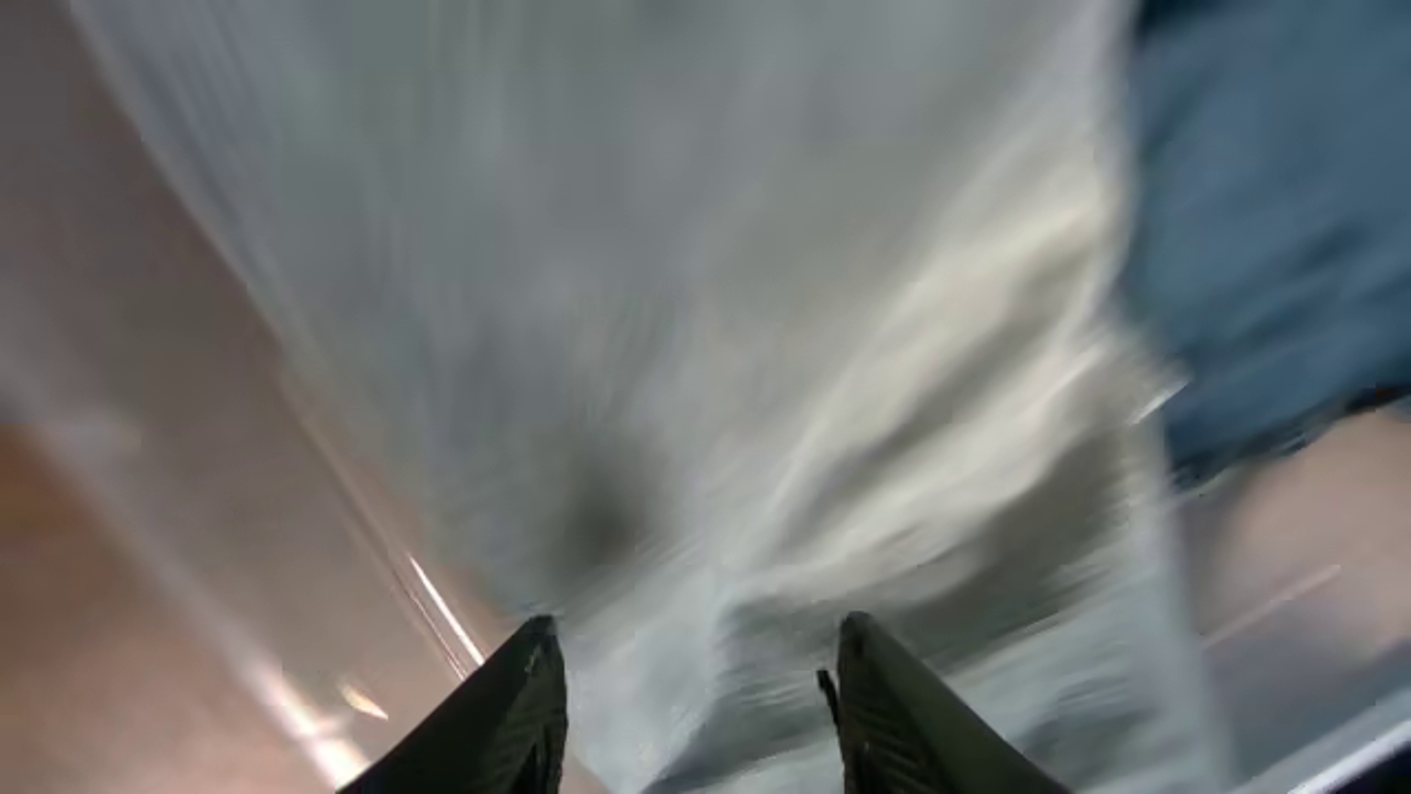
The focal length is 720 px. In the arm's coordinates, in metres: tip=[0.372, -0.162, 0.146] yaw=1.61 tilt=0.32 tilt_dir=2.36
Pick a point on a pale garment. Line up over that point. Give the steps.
Pale garment: pixel (728, 331)
Going straight down, the gripper lands at: (599, 397)
Offset right in the picture: about 0.043 m
Offset up in the picture: about 0.021 m
Picture right, in the arm's axes = (cos(yaw), sin(yaw)) = (cos(1.61), sin(1.61)) = (-0.039, 0.999)
Picture up, in the arm's axes = (-sin(yaw), cos(yaw)) = (-0.999, -0.039)
Move = offset right * picture right + offset up * picture up = 0.043 * (-0.039, 0.999) + 0.021 * (-0.999, -0.039) = (-0.023, 0.042) m
New position = tip + move = (0.372, -0.162) + (-0.023, 0.042) = (0.349, -0.120) m
Length of the move = sqrt((-0.023)^2 + 0.042^2) = 0.048 m
Lined up before the move (within 0.02 m)? 0.048 >= 0.02, so no
